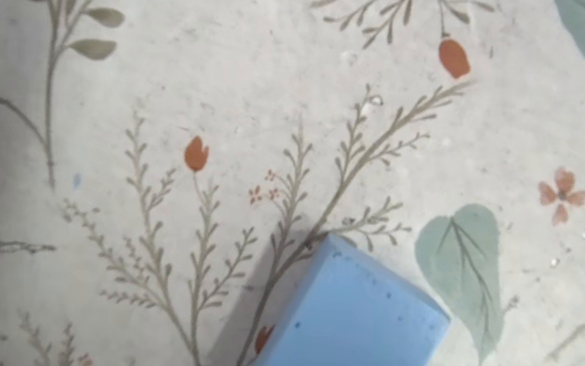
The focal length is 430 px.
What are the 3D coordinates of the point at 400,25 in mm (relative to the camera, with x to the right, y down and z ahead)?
(24, -33, 96)

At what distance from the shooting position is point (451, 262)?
0.098 m

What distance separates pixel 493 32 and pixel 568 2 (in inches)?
0.67

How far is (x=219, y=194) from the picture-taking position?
0.100m

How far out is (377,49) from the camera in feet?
0.317

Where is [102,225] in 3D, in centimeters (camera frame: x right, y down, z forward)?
(-4.5, 1.0, 10.2)

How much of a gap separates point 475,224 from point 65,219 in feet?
0.313

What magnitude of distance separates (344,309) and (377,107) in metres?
0.043

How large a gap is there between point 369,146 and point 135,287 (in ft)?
0.206

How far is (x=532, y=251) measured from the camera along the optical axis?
0.097 m

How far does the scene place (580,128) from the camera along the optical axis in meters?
0.095

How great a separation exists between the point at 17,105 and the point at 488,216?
11.1 cm

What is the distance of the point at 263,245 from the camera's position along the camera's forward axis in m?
0.100

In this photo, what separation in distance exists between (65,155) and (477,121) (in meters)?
0.095

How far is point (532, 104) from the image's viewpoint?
0.095 metres

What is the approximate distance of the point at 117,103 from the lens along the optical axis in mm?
100

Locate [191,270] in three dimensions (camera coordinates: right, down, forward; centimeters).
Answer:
(-2.4, 1.9, 10.1)

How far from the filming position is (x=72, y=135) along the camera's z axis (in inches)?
3.97
